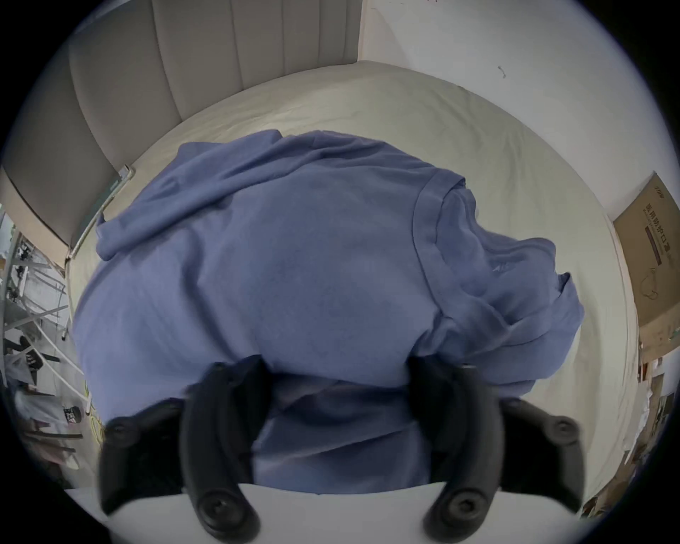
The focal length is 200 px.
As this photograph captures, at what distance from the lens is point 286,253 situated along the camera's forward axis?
0.135 m

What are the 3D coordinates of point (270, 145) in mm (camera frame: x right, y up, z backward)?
(-75, 138, -181)

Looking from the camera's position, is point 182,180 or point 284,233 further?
point 182,180

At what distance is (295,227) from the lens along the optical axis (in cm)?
14.0

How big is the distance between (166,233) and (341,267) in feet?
0.622

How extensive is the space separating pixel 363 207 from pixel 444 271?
0.084 metres

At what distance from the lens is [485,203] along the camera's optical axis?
0.151 m

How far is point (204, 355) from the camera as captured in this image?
0.382 feet

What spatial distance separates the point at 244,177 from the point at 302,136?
0.078 m

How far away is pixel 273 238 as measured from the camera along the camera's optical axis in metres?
0.137

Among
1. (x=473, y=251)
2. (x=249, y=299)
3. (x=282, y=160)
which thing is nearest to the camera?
(x=249, y=299)

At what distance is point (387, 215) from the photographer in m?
0.161

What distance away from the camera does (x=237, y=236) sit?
141 millimetres

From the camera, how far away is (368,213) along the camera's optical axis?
0.156 metres

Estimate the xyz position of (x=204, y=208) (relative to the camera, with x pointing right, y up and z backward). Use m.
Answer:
(-0.137, 0.065, -0.168)

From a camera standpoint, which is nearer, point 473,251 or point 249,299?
point 249,299

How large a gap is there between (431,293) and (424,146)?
162mm

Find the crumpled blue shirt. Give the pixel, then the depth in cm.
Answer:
(279,265), 13.3 cm
